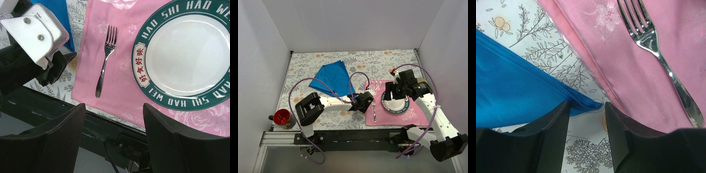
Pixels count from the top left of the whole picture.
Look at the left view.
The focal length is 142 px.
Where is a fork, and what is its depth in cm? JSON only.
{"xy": [106, 61], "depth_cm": 30.6}
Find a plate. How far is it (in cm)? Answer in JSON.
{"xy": [186, 54], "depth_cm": 25.9}
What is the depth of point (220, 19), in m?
0.224
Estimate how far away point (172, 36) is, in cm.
25.5
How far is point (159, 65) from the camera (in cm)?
27.8
